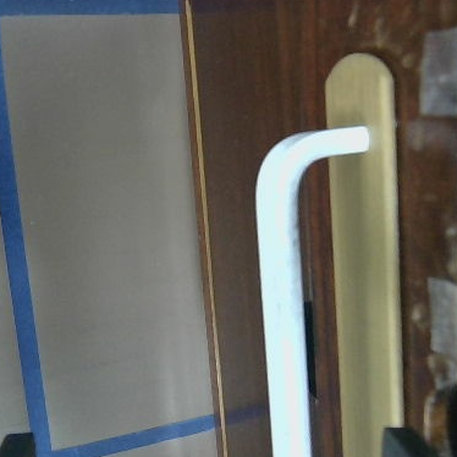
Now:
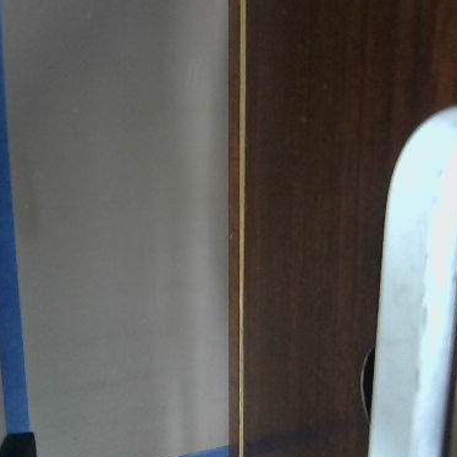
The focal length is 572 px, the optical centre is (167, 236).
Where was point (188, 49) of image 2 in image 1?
[153, 92]
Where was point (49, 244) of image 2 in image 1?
[52, 252]
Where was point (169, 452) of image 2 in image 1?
[163, 420]
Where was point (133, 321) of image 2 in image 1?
[124, 311]
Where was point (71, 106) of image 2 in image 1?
[62, 143]
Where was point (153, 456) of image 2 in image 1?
[149, 424]
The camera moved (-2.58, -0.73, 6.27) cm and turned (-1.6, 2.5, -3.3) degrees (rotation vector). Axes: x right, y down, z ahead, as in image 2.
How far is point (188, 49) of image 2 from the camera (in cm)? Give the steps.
Same point in image 1: (153, 92)
Lens distortion: small
Without the rotation = (153, 92) rotated by (1.6, -2.5, 3.3) degrees = (137, 73)
Parallax in x = 137 - 188 = -51 px
Pixels from centre = 137 - 167 = -30 px
Depth = (focal length × move right - pixels from centre × move ahead) / parallax = (572 × (-2.58) - (-30) × 6.27) / (-51) = (-1475.76 - (-188.1)) / (-51) = -1287.66 / (-51) = 25.2 cm
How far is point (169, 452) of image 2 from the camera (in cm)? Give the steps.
Same point in image 1: (163, 420)
Lens distortion: small
Without the rotation = (163, 420) rotated by (1.6, -2.5, 3.3) degrees = (128, 402)
Parallax in y = 402 - 452 = -50 px
Pixels from centre = 402 - 236 = 166 px
Depth = (focal length × move down - pixels from centre × move ahead) / parallax = (572 × (-0.73) - 166 × 6.27) / (-50) = (-417.56 - 1040.82) / (-50) = -1458.38 / (-50) = 29.2 cm
